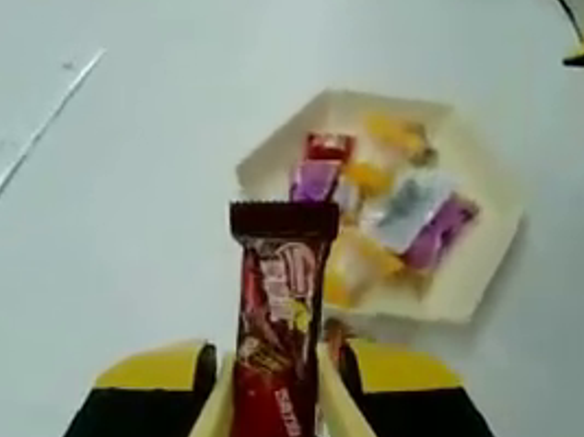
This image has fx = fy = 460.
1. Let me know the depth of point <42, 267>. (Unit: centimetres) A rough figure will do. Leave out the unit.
33
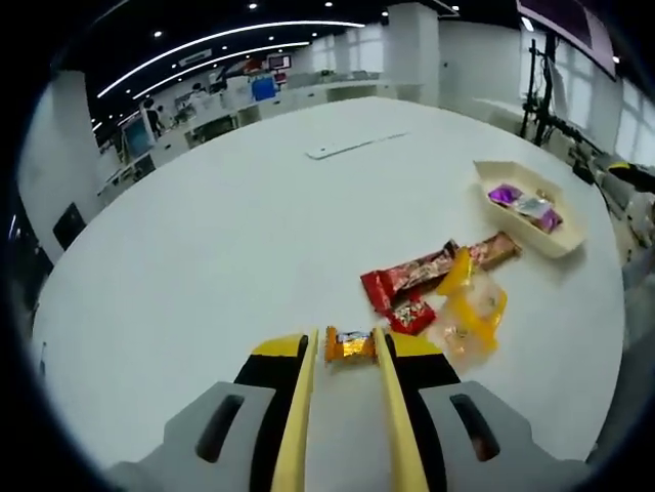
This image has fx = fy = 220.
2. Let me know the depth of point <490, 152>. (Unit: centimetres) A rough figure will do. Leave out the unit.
39
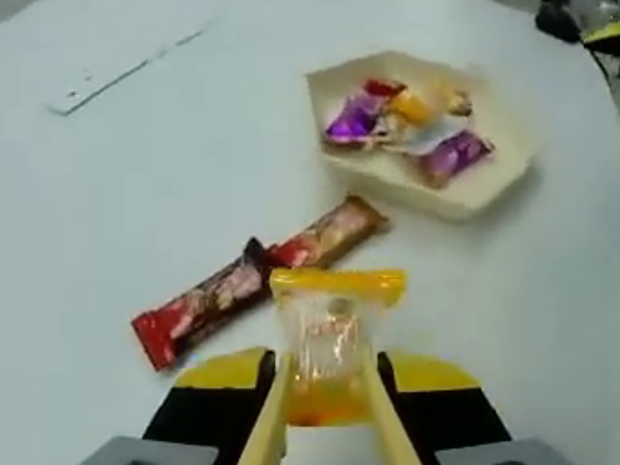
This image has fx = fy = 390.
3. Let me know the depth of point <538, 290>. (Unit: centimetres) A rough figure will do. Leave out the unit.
23
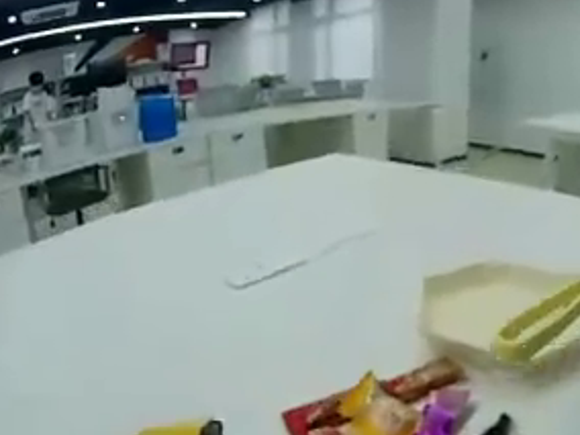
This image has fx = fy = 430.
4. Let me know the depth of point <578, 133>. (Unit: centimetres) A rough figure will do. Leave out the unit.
186
